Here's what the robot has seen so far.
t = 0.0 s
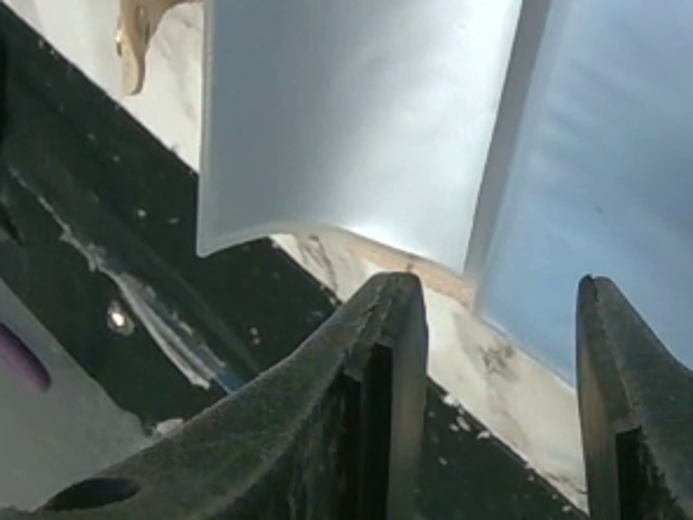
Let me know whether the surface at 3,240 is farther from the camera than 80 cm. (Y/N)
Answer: N
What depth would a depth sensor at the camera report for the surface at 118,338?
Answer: 37.4 cm
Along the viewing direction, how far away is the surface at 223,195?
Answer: 20.1 cm
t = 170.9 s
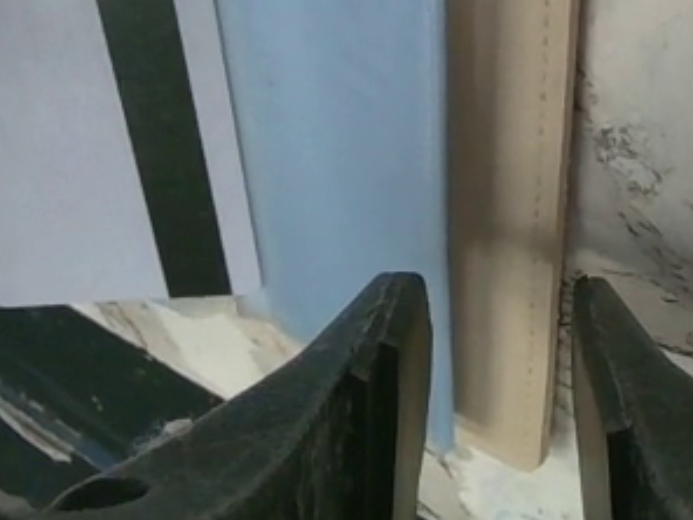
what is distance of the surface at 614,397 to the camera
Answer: 9.4 cm
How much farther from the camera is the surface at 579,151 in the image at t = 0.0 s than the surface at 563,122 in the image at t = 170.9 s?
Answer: 2.9 cm
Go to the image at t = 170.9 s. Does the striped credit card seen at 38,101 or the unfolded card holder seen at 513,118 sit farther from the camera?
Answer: the striped credit card
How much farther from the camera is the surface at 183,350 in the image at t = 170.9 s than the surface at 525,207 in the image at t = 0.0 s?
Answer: 7.5 cm
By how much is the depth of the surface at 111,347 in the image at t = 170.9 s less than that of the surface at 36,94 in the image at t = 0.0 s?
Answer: 7.6 cm
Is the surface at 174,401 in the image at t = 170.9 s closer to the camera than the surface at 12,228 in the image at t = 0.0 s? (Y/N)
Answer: Y
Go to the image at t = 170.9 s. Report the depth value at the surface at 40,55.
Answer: 18.1 cm
